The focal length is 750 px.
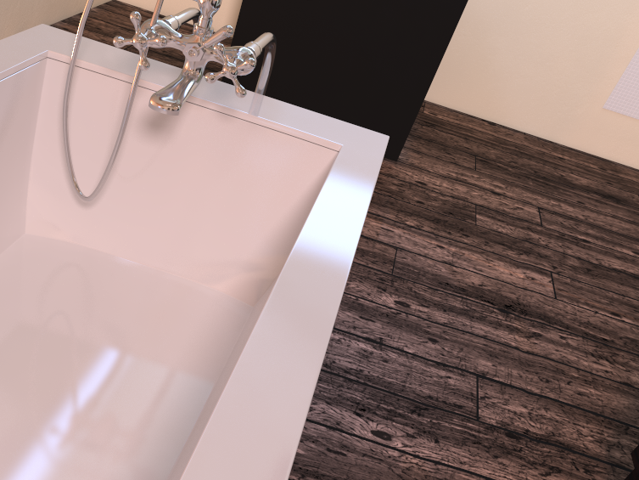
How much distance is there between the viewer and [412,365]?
2.12 m

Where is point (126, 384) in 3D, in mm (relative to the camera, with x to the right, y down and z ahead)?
(-341, 254, 1303)

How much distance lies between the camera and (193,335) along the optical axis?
1.47 m

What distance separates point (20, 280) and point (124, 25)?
2.91 m

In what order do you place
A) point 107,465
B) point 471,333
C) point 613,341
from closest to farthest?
point 107,465, point 471,333, point 613,341

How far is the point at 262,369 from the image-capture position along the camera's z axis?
85cm

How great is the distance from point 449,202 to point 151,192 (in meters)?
1.84

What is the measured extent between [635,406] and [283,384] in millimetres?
1767

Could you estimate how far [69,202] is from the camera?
1616mm

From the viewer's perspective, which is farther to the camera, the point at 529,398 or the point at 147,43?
the point at 529,398

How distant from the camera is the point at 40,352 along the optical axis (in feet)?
4.30

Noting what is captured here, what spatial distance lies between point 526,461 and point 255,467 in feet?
4.48

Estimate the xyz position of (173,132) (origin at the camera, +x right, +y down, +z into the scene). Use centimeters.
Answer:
(-30, -22, 156)

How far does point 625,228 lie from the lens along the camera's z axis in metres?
3.53

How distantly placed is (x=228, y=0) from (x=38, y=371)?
346cm

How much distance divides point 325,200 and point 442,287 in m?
1.36

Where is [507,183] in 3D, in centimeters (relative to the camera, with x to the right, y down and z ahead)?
(89, -26, 360)

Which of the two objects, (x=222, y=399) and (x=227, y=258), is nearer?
(x=222, y=399)

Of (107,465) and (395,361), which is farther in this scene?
(395,361)

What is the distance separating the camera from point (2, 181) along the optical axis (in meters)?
1.50

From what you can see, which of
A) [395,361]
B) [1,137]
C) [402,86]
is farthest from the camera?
[402,86]

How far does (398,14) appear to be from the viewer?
10.3 feet

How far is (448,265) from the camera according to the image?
2.70 metres
